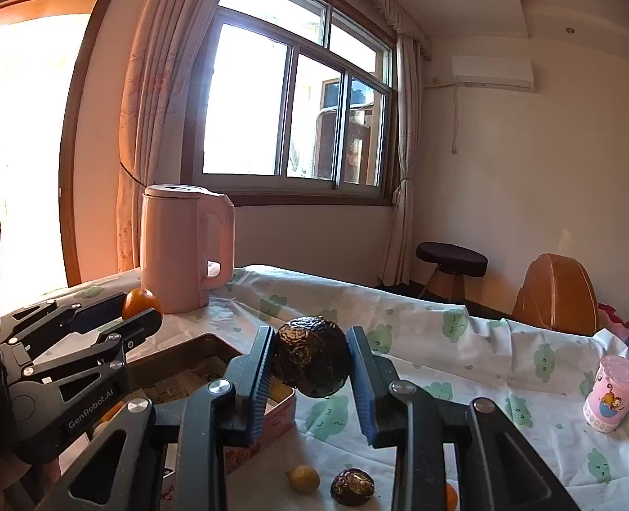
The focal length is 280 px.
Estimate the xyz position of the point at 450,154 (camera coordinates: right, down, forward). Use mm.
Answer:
(1248, -930, 2189)

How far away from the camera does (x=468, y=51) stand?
5.894 ft

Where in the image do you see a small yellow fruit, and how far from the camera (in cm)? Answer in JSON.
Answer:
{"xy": [303, 479], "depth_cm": 16.8}

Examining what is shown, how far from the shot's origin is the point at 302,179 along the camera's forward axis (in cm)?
166.4

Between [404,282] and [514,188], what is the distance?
133.2 cm

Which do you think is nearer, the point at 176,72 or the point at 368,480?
the point at 368,480

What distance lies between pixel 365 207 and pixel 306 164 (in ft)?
2.029

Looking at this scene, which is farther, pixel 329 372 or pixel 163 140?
pixel 163 140

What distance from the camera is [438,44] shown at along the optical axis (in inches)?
78.09

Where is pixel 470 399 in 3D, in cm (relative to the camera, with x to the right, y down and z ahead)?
(20.7, 18.7, 28.4)

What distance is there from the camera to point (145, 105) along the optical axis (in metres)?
0.764

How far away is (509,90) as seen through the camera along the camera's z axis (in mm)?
1654

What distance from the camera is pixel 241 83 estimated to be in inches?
48.35

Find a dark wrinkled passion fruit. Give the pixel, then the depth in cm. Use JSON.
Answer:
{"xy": [311, 356], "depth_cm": 9.9}

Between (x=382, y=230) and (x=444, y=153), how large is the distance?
956 mm

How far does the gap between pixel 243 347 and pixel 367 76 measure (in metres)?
2.181

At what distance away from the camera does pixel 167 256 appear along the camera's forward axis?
1.379 feet

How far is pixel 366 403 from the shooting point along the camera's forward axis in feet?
0.245

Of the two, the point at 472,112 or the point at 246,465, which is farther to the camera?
the point at 472,112

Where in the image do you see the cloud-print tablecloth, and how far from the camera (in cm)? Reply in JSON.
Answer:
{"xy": [462, 358], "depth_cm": 34.6}
